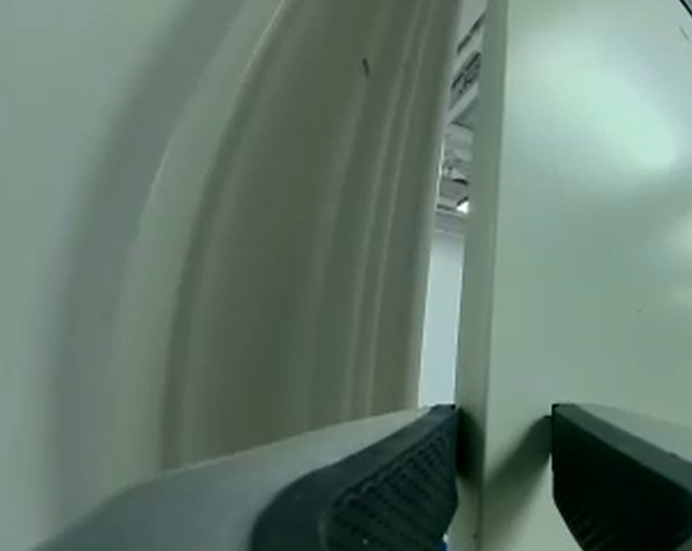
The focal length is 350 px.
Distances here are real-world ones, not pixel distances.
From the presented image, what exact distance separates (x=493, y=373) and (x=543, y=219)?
0.061 m

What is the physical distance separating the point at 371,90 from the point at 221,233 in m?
0.101

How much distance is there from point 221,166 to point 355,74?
8.2cm

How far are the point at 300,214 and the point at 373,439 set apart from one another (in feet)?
0.331

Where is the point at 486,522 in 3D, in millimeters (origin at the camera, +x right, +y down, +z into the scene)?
(41, 88, 102)

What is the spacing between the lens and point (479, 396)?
107 millimetres

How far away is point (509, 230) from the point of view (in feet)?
0.367

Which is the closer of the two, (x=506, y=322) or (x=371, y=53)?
(x=506, y=322)

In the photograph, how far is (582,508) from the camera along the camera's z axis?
78 mm

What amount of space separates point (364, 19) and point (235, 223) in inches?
5.43

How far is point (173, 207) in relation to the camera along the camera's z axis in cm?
15.1

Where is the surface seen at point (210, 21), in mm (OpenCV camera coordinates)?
(-83, -129, 168)

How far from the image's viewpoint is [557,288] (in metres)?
0.112

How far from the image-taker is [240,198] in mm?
156

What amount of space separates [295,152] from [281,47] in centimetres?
6.3

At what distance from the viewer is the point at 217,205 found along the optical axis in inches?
6.06

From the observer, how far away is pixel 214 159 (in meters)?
0.157

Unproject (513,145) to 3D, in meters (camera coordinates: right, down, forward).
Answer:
(0.061, -0.050, 0.114)

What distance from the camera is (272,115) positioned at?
164 mm
